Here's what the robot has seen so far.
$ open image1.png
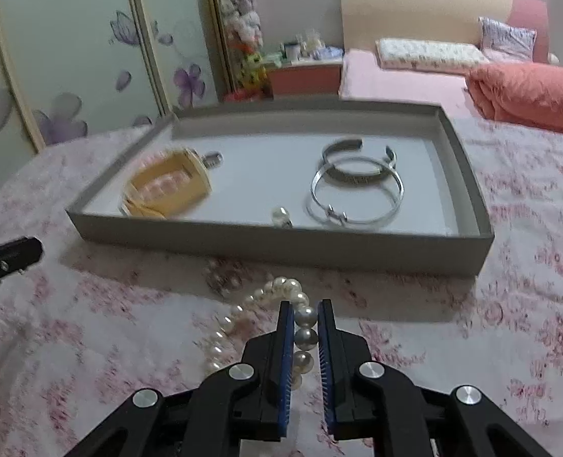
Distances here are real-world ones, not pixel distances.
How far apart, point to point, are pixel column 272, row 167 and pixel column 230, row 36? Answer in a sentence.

The distance of pixel column 272, row 167 from pixel column 230, row 36 is about 1.955 m.

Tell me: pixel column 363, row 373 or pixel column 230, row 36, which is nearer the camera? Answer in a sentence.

In the comparison between pixel column 363, row 373 and pixel column 230, row 36, the closer to the camera is pixel column 363, row 373.

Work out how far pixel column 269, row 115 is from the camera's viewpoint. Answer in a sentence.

From the viewpoint of this photo, pixel column 269, row 115 is 0.338 m away.

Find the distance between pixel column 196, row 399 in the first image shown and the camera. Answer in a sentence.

The camera sees pixel column 196, row 399 in the first image shown at a depth of 0.062 m.

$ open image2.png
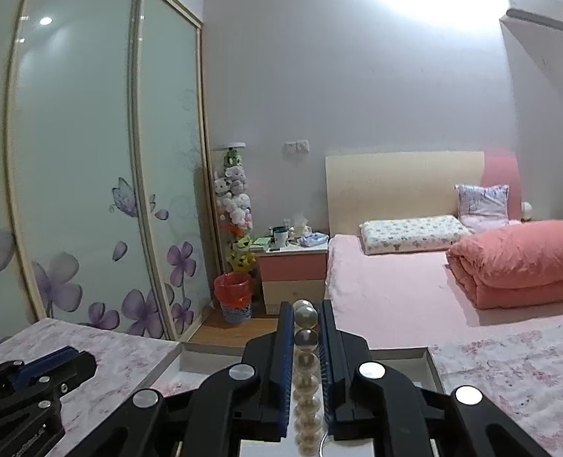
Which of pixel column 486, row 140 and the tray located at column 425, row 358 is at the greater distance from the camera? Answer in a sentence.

Of pixel column 486, row 140 and the tray located at column 425, row 358, the more remote from the camera is pixel column 486, row 140.

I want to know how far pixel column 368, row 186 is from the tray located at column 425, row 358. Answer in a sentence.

In the real scene, pixel column 368, row 186 and the tray located at column 425, row 358 are separated by 1.841 m, point to point.

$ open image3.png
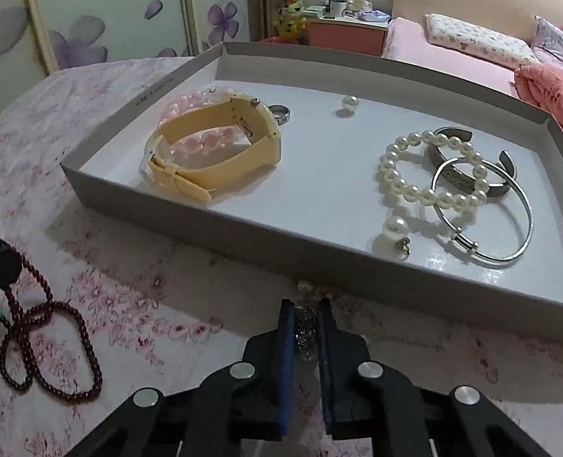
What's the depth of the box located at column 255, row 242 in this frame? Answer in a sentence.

Along the camera's viewing axis, the box located at column 255, row 242 is 0.125 m out.

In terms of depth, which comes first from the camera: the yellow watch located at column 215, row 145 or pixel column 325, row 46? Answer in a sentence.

Looking at the yellow watch located at column 215, row 145 and pixel column 325, row 46, what sits nearer the lens is the yellow watch located at column 215, row 145.

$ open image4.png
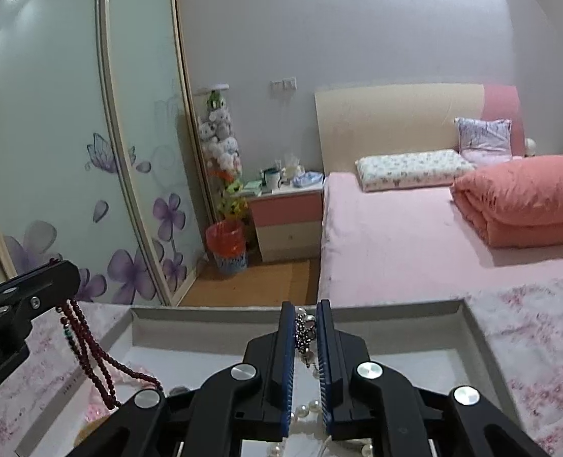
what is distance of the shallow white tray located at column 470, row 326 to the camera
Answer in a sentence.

The depth of the shallow white tray located at column 470, row 326 is 0.206 m.

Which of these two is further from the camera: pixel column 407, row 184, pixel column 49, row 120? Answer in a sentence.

Of the two, pixel column 407, row 184 and pixel column 49, row 120, the farther is pixel column 407, row 184.

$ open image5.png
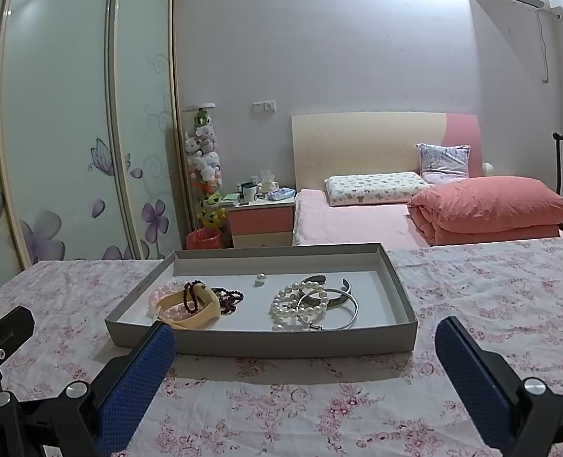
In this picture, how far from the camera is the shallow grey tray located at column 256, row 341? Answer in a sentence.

From the viewpoint of this photo, the shallow grey tray located at column 256, row 341 is 0.272 m away.

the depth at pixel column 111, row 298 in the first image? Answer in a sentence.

Measured from the camera, pixel column 111, row 298 in the first image is 0.196 m away.

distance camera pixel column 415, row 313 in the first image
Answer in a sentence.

Measured from the camera, pixel column 415, row 313 in the first image is 0.156 m away.

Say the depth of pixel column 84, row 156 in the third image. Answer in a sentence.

The camera is separated from pixel column 84, row 156 in the third image by 0.169 m.

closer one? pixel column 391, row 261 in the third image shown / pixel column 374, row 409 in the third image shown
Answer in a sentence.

From the camera's viewpoint, the closer of pixel column 391, row 261 in the third image shown and pixel column 374, row 409 in the third image shown is pixel column 374, row 409 in the third image shown.

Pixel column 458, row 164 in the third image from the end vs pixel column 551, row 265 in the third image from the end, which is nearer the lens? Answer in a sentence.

Out of pixel column 458, row 164 in the third image from the end and pixel column 551, row 265 in the third image from the end, closest to the camera is pixel column 551, row 265 in the third image from the end.

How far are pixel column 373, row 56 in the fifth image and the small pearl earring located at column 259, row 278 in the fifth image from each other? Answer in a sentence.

The segment joining pixel column 373, row 56 in the fifth image and the small pearl earring located at column 259, row 278 in the fifth image has a length of 2.171 m.

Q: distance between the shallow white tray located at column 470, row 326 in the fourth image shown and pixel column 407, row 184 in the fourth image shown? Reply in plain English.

Straight-line distance, the shallow white tray located at column 470, row 326 in the fourth image shown to pixel column 407, row 184 in the fourth image shown: 1.453 m.

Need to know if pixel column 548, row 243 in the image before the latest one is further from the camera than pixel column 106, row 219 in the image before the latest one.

no

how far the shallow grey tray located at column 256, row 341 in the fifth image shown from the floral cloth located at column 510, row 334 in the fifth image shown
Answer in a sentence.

Between the shallow grey tray located at column 256, row 341 in the fifth image shown and the floral cloth located at column 510, row 334 in the fifth image shown, the distance is 0.259 m.

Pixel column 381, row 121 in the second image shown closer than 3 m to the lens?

yes

